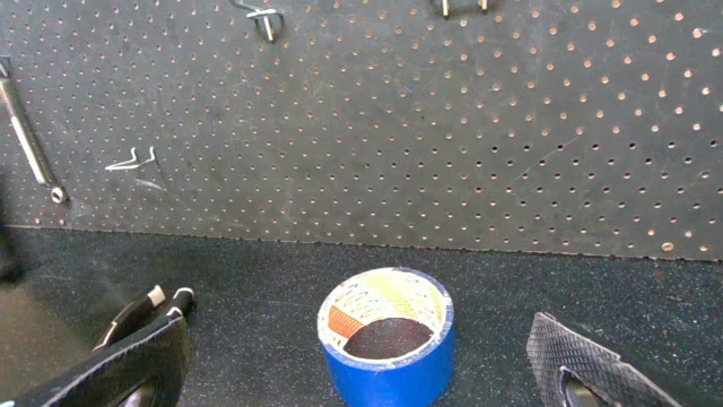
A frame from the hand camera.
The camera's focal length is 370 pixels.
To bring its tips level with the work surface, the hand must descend 15.5 centimetres.
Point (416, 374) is 3.8 centimetres above the work surface.
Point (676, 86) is 14.4 centimetres above the work surface.
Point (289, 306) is 0.0 centimetres above the work surface.
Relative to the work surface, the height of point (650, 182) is 7.0 centimetres.
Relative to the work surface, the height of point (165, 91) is 16.3 centimetres.
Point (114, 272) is 0.0 centimetres above the work surface.
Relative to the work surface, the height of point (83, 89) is 17.3 centimetres.
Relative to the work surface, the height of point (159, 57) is 19.7 centimetres.
